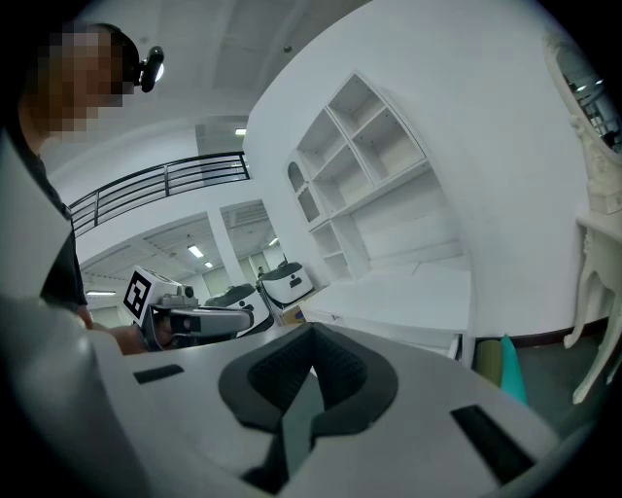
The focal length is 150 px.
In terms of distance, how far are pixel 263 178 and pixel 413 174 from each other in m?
2.31

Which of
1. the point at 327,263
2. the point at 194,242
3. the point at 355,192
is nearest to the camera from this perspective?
the point at 355,192

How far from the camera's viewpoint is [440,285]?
1.642ft

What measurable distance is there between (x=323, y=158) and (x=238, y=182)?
6.550 ft

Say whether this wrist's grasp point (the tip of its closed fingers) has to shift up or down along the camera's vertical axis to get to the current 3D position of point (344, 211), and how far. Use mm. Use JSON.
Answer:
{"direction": "up", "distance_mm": 308}

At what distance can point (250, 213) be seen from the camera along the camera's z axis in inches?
127.92

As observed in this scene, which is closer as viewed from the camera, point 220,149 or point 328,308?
point 328,308

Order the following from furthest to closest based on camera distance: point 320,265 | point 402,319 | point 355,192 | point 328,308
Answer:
point 320,265 → point 355,192 → point 328,308 → point 402,319

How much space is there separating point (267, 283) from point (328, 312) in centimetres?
111.4

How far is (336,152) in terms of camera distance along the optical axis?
0.80 meters

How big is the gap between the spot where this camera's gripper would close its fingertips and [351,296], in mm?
827

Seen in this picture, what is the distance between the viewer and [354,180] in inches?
40.30

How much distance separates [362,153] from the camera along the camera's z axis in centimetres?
70.4

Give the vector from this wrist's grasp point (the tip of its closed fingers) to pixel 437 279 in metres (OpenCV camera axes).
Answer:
(0.594, 0.092, 0.444)

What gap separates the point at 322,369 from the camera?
0.298ft

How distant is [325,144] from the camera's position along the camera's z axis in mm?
1082

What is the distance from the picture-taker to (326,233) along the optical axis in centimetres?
132.1

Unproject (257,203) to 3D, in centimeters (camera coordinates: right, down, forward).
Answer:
(-106.1, -87.0, 268.6)

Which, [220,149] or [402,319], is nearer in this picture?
[402,319]

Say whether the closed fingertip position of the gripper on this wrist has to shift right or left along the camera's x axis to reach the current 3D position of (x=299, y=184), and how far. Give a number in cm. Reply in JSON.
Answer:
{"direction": "left", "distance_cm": 9.4}

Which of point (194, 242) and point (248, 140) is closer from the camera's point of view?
point (248, 140)

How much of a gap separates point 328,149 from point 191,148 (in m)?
3.37

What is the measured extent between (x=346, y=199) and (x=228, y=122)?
427.8 centimetres

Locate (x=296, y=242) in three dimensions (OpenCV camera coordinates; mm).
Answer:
(-212, -84, 2089)

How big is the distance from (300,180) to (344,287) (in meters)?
0.93

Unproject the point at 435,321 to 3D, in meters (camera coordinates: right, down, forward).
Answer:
(0.393, 0.231, 0.353)

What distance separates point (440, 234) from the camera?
679mm
